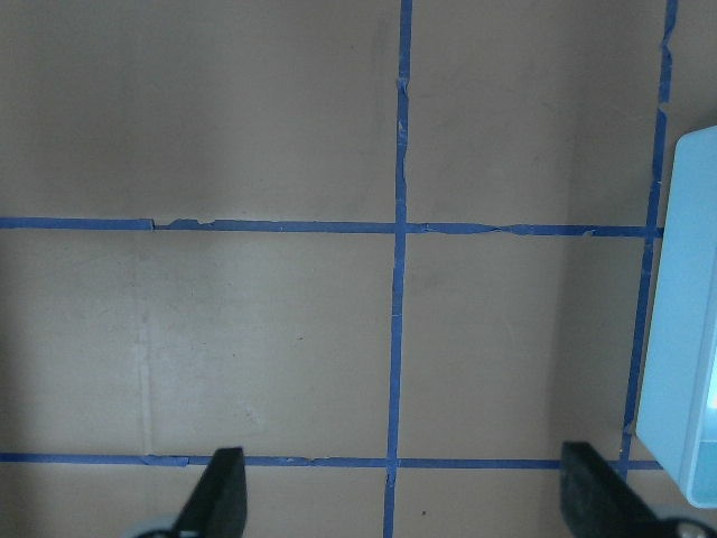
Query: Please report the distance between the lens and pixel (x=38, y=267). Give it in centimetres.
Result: 49.5 centimetres
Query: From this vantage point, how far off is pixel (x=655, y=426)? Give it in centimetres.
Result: 48.5 centimetres
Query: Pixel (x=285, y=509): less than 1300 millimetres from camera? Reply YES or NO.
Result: YES
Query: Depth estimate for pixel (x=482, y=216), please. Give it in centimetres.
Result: 49.0 centimetres
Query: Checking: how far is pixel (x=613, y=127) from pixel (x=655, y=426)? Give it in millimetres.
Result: 281 millimetres
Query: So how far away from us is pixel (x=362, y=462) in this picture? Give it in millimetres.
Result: 534 millimetres
